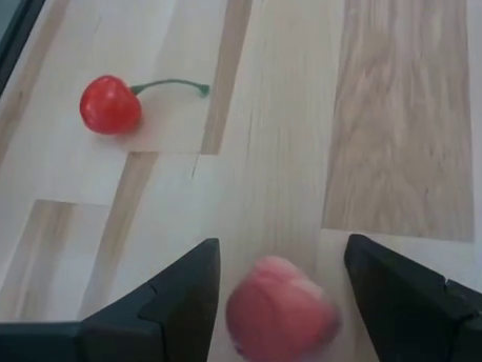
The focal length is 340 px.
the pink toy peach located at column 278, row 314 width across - 2.5 centimetres
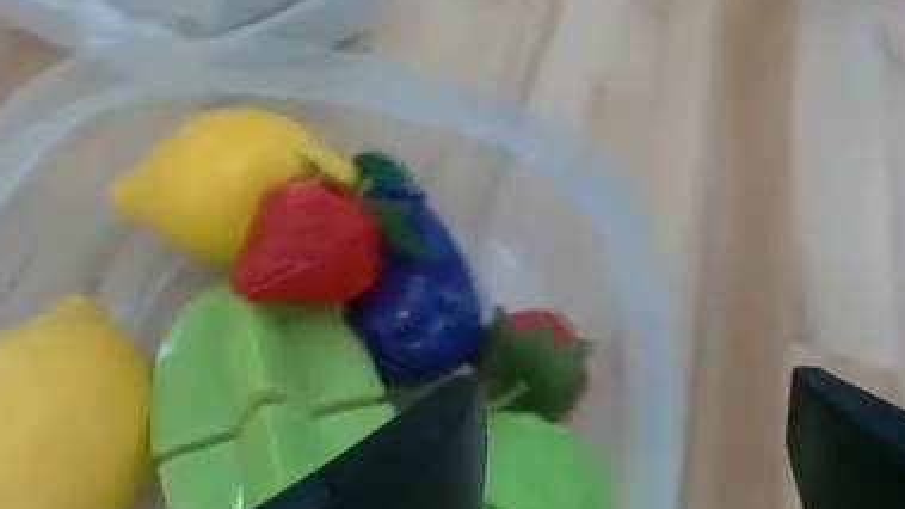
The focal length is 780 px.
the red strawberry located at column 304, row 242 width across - 3.0 centimetres
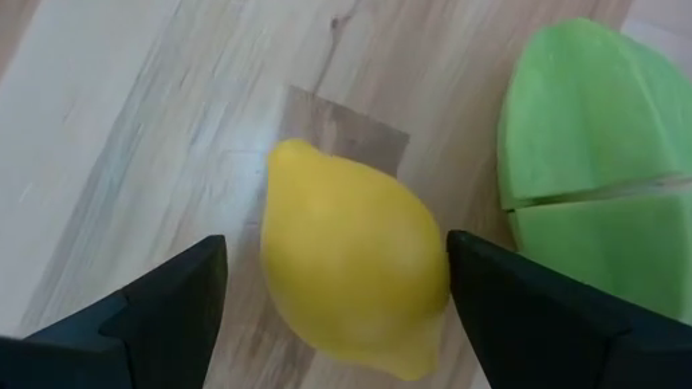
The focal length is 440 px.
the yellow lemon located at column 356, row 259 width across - 4.5 centimetres
